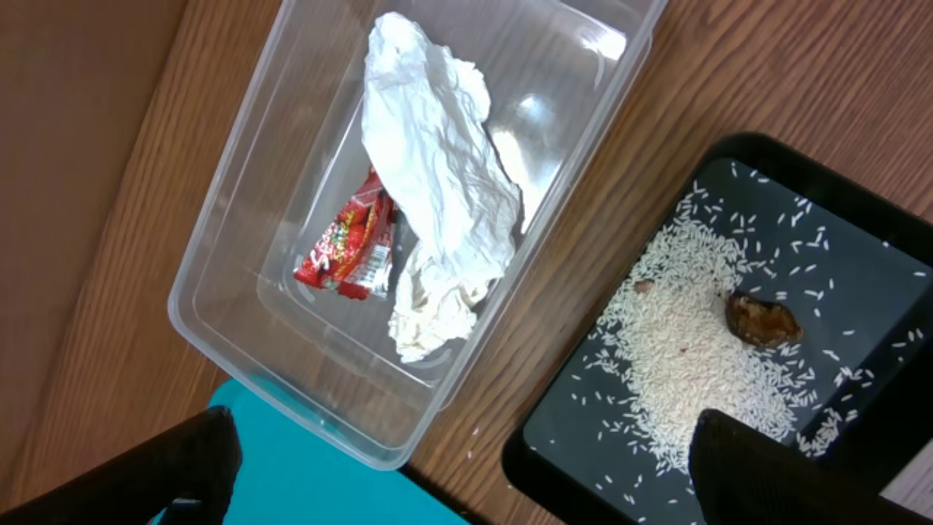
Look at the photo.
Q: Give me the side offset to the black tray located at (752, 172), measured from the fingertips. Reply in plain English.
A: Taken left-right from the claw, the black tray located at (752, 172) is located 18.4 centimetres to the right.
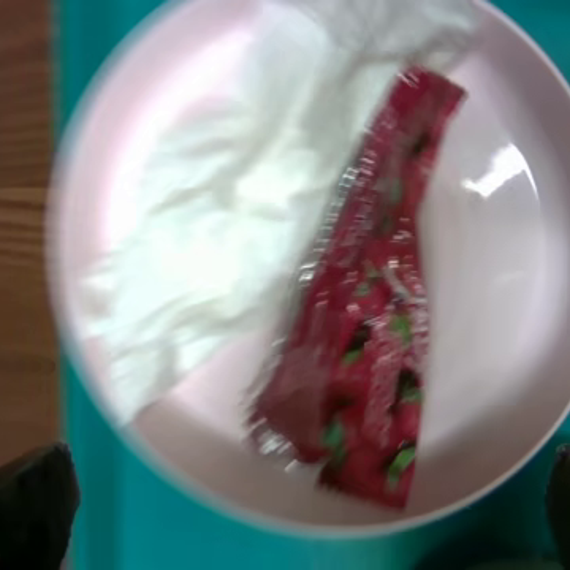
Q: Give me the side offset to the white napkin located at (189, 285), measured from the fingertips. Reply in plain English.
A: Taken left-right from the claw, the white napkin located at (189, 285) is located 4.8 centimetres to the left.
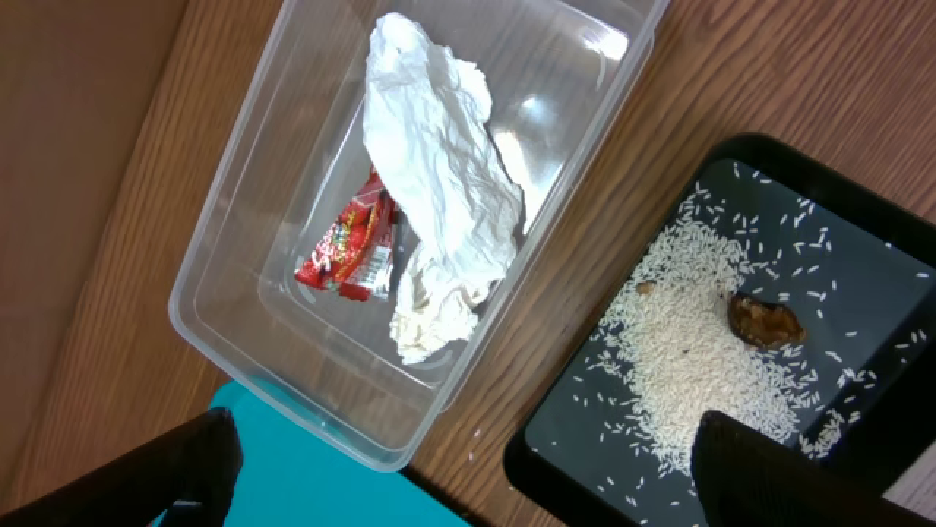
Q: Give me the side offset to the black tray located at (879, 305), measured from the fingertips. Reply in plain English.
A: Taken left-right from the claw, the black tray located at (879, 305) is located 25.5 centimetres to the right.
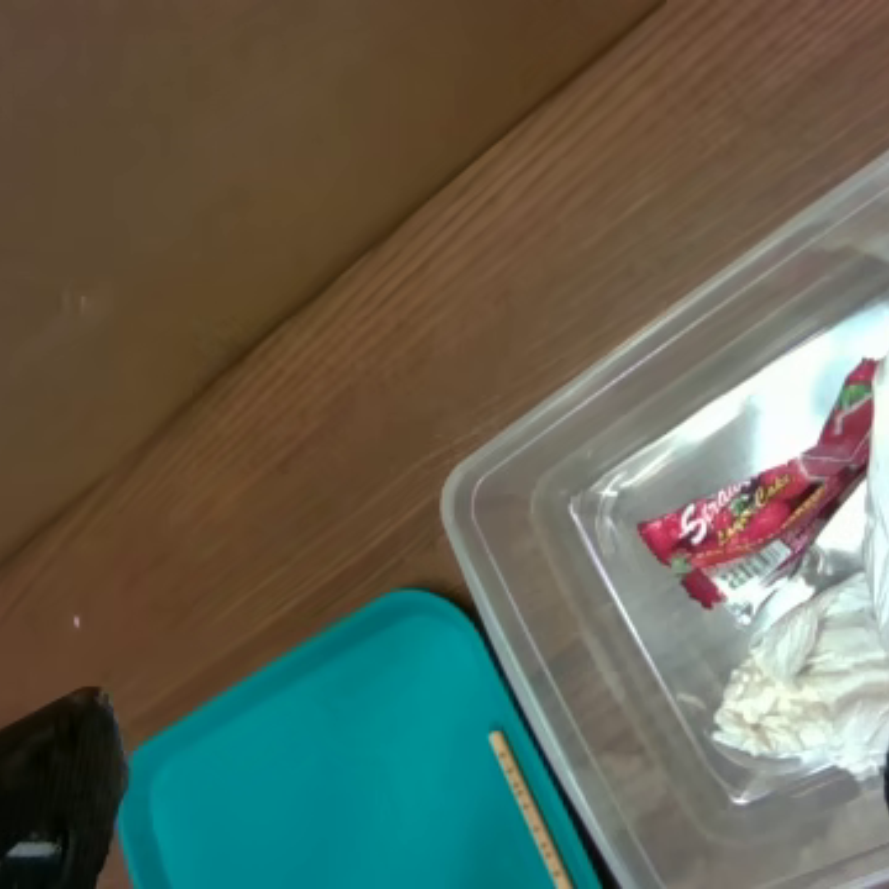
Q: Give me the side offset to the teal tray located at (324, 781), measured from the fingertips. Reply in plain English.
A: Taken left-right from the claw, the teal tray located at (324, 781) is located 10.3 centimetres to the left.
